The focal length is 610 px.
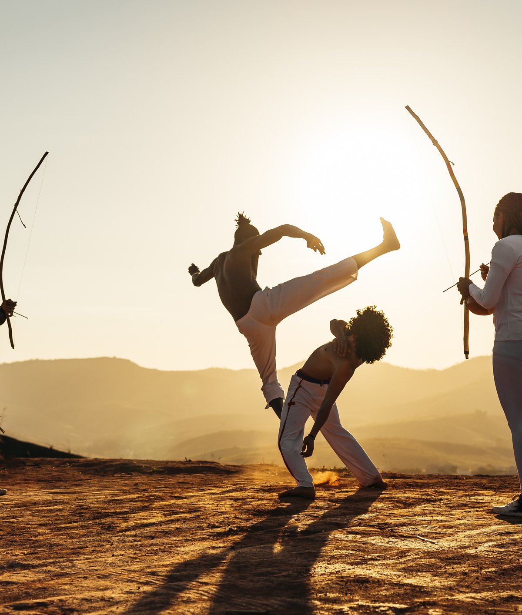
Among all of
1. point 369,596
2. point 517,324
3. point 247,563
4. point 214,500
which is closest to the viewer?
point 369,596

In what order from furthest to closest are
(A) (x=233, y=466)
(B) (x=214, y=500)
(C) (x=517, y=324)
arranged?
(A) (x=233, y=466) → (B) (x=214, y=500) → (C) (x=517, y=324)

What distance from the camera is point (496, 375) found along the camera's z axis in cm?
486

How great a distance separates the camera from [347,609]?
8.22 feet

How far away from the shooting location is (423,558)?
332 cm

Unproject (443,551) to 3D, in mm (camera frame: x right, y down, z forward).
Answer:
(1032, 1384, 3447)

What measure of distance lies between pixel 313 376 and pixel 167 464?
4.93 m

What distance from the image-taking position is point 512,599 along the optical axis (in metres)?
2.60

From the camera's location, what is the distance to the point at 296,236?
6348mm

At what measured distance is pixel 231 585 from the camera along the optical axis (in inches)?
114

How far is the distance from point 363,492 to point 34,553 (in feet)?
11.0

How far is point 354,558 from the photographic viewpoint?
3352 millimetres

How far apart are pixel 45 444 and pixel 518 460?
13.1 m

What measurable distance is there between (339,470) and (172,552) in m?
6.51

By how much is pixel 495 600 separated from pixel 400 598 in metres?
0.40

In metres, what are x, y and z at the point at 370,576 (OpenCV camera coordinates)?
(0.54, 1.32, 2.98)

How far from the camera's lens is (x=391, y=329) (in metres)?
5.85

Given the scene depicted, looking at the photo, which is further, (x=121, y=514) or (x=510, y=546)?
(x=121, y=514)

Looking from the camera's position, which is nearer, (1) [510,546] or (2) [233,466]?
(1) [510,546]

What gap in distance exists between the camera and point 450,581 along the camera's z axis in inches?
113

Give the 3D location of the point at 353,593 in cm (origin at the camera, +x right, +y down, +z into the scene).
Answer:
(41, 128, 272)

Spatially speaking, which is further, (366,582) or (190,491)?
(190,491)

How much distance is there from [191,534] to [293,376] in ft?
7.74
